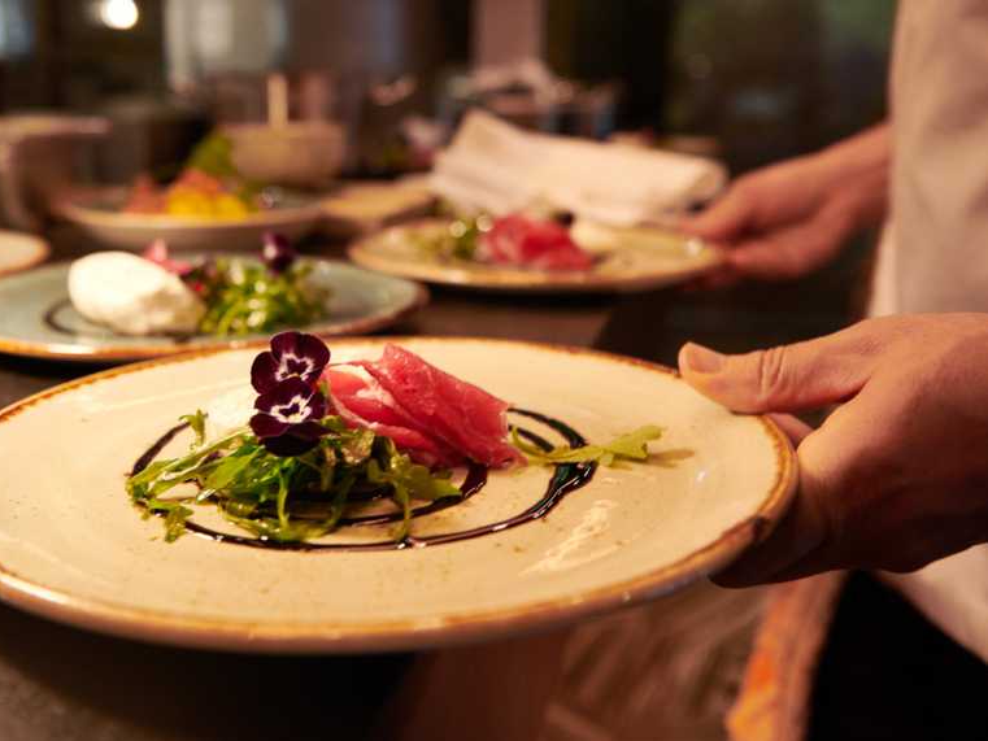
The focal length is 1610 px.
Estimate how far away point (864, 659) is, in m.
0.846
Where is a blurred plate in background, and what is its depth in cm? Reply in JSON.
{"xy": [74, 338], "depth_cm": 75.0}
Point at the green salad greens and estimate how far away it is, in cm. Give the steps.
Location: (331, 452)
Edges: (136, 467), (658, 428)
Apparent size = √((658 - 136)² + (467 - 428)²) = 523 px
Real size ≈ 17.6 cm
Distance = focal length · real size / apparent size = 1610 · 17.6 / 523 = 54.2 cm
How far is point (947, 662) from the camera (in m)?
0.816
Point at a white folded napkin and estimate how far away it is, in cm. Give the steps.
Location: (568, 174)
Edges: (435, 161), (721, 187)
Apparent size = √((721 - 435)² + (187 - 161)²) = 287 px
Real size ≈ 21.8 cm
Distance = focal length · real size / apparent size = 1610 · 21.8 / 287 = 122.3 cm
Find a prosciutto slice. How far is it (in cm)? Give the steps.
Location: (423, 410)
Edges: (327, 371), (522, 457)
Apparent size = √((522 - 327)² + (457 - 371)²) = 213 px
Real size ≈ 7.6 cm
Distance = focal length · real size / apparent size = 1610 · 7.6 / 213 = 57.4 cm
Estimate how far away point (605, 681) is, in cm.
158.2
